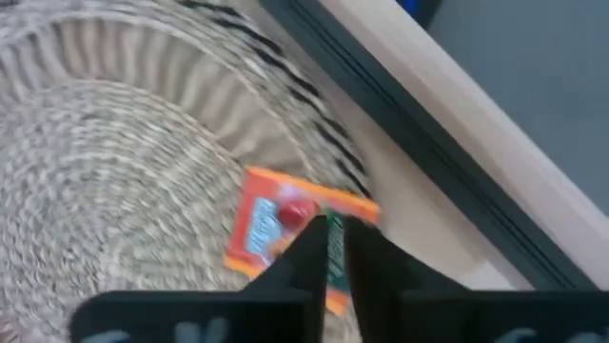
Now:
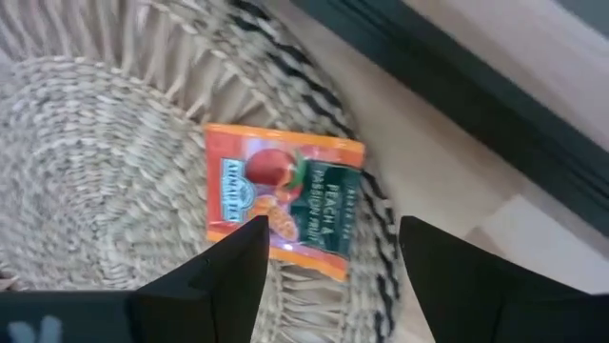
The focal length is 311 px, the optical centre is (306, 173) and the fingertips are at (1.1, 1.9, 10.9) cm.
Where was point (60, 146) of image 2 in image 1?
[92, 158]
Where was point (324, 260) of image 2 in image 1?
[332, 298]
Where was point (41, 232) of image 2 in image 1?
[37, 235]
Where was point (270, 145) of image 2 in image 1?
[303, 194]
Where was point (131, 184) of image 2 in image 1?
[156, 204]
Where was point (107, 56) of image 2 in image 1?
[168, 93]
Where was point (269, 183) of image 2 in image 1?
[295, 225]
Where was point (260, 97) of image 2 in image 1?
[300, 154]
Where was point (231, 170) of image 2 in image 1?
[263, 208]
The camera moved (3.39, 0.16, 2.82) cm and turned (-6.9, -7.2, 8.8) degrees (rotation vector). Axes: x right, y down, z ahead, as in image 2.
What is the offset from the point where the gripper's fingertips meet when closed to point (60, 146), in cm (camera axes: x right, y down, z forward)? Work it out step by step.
Match in image 1: (92, 158)
Lens distortion: small
Without the rotation = (92, 158) rotated by (6.9, 7.2, -8.8) degrees = (141, 151)
Disparity in x = 141 - 60 = 81 px
Pixels from centre = 141 - 306 = -165 px
Depth = (focal length * move right - pixels from centre * move ahead) / disparity = (311 * 3.39 - (-165) * 2.82) / 81 = (1054.29 - (-465.3)) / 81 = 1519.59 / 81 = 18.8 cm
Right of the camera: about -15.1 cm
Down from the camera: about -1.7 cm
From the fingertips = (right, down, depth) - fingertips = (-15.1, -1.7, 18.8) - (1.1, 1.9, 10.9) = (-16.2, -3.6, 7.9) cm
Between the fingers? no
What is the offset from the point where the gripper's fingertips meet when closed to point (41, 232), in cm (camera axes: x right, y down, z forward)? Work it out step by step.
Match in image 1: (37, 235)
Lens distortion: small
Without the rotation = (37, 235) rotated by (6.9, 7.2, -8.8) degrees = (112, 226)
Disparity in x = 112 - 41 = 71 px
Pixels from centre = 112 - 306 = -194 px
Depth = (focal length * move right - pixels from centre * move ahead) / disparity = (311 * 3.39 - (-194) * 2.82) / 71 = (1054.29 - (-547.08)) / 71 = 1601.37 / 71 = 22.6 cm
Right of the camera: about -19.6 cm
Down from the camera: about 4.3 cm
From the fingertips = (right, down, depth) - fingertips = (-19.6, 4.3, 22.6) - (1.1, 1.9, 10.9) = (-20.7, 2.4, 11.7) cm
Between the fingers? no
